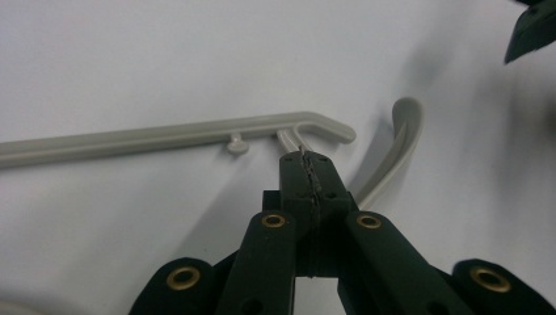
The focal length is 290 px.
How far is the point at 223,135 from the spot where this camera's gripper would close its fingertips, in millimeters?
58

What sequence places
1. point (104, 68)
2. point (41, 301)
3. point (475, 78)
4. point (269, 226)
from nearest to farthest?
point (269, 226), point (41, 301), point (104, 68), point (475, 78)

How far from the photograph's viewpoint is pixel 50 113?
0.471 ft

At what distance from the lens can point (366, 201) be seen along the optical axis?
0.147 metres

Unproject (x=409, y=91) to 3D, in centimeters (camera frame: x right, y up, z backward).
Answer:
(9.1, 4.6, -19.7)

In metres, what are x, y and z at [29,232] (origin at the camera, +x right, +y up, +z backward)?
(-0.102, -0.031, -0.116)

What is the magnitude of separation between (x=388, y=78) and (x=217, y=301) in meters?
0.190

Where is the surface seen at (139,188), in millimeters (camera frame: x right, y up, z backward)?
(-65, -14, -133)

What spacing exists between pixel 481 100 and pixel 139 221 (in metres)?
0.234

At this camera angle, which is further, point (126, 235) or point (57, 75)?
point (57, 75)

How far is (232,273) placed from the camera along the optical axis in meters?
0.056

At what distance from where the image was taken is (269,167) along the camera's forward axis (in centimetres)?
15.0

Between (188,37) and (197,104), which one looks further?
(188,37)

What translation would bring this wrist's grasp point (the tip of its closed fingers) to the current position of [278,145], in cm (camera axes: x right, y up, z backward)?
(-0.9, 1.4, -4.4)

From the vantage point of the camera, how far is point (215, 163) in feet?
0.478

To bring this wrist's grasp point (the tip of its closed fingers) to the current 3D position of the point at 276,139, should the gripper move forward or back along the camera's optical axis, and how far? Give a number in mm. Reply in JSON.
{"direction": "forward", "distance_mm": 45}

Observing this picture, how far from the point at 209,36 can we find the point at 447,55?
0.184 meters

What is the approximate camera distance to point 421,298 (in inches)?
1.96

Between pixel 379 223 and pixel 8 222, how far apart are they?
0.144m

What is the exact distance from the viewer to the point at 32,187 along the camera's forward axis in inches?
4.90

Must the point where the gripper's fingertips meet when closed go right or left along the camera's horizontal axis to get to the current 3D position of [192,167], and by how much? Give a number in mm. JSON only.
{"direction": "left", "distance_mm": 53}

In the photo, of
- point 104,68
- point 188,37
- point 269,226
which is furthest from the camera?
point 188,37

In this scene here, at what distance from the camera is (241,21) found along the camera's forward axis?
20.4cm

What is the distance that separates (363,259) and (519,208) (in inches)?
6.25

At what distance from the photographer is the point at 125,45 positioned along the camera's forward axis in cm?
17.5

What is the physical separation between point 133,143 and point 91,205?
3.4 cm

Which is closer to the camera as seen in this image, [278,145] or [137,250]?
[137,250]
